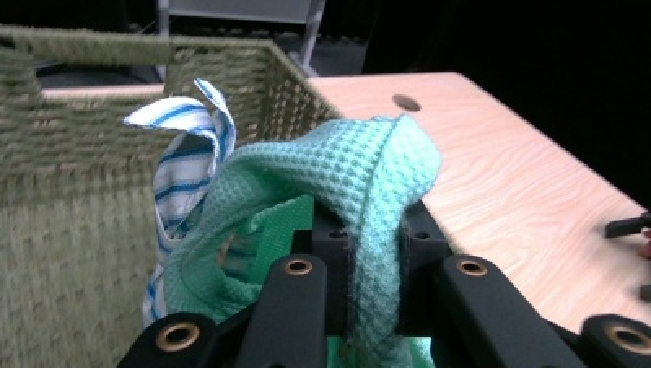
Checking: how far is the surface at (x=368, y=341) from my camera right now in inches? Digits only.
3.2
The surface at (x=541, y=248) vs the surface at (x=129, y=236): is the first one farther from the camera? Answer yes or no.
yes
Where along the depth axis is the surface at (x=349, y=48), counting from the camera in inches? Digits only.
96.5
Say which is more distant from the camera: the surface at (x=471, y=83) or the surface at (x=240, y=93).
surface at (x=471, y=83)
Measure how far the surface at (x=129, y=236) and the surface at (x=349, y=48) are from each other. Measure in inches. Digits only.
95.1
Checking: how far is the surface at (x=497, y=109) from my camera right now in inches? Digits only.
26.1
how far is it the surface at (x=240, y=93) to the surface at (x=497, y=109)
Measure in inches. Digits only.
20.9
